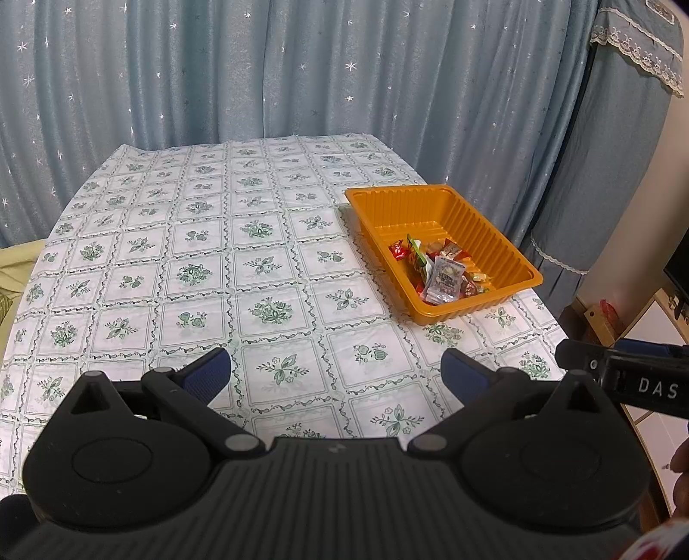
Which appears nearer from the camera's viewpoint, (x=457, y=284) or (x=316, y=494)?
(x=316, y=494)

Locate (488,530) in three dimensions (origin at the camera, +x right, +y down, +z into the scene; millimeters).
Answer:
(25, 41, 35)

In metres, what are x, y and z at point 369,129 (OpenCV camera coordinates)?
(0.105, -0.446, 0.933)

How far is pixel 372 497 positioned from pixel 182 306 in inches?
15.67

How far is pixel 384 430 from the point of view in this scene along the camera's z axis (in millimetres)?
293

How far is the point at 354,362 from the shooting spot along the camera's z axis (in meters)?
0.351

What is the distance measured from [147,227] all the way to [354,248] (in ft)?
1.187

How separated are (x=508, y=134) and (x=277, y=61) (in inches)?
38.43

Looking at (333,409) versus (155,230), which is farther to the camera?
(155,230)

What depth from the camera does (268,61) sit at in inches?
28.23

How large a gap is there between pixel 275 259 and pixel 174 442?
16.63 inches

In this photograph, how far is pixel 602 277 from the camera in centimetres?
121.0

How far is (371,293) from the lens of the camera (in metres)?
0.434

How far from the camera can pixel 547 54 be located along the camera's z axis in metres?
0.830

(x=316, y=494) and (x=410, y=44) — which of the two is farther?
(x=410, y=44)

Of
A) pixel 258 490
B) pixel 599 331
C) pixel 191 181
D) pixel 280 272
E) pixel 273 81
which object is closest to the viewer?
pixel 258 490

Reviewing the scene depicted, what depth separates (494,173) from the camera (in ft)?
4.130

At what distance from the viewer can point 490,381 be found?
3.70 inches

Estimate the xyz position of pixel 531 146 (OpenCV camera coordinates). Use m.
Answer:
(0.843, -0.546, 1.125)

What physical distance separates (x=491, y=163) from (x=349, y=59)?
2.634ft

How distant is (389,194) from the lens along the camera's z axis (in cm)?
53.1

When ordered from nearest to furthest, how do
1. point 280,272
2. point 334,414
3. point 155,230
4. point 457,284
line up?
point 334,414 → point 457,284 → point 280,272 → point 155,230

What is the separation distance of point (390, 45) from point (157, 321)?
957mm
